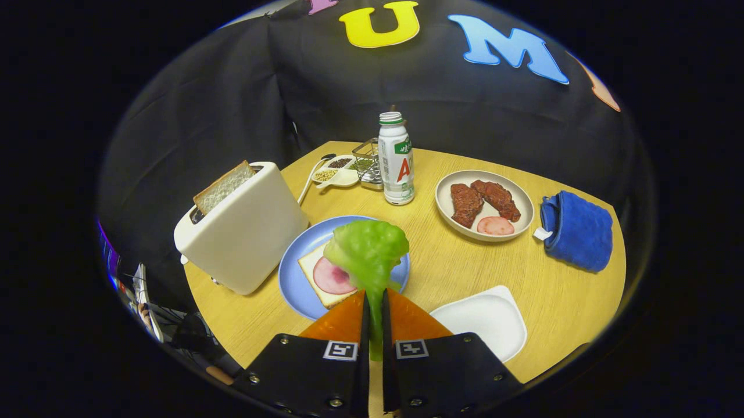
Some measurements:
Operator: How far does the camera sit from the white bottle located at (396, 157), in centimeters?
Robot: About 30.5 cm from the camera.
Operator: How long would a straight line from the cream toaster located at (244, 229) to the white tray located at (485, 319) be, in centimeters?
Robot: Around 36.0 cm.
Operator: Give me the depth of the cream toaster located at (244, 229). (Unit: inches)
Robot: The cream toaster located at (244, 229) sits about 8.8 in away.
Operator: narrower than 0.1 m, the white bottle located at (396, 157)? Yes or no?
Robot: yes
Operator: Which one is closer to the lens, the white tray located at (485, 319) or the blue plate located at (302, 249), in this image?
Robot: The white tray is nearer the lens.
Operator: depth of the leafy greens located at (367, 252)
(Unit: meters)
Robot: It's roughly 0.152 m from the lens.
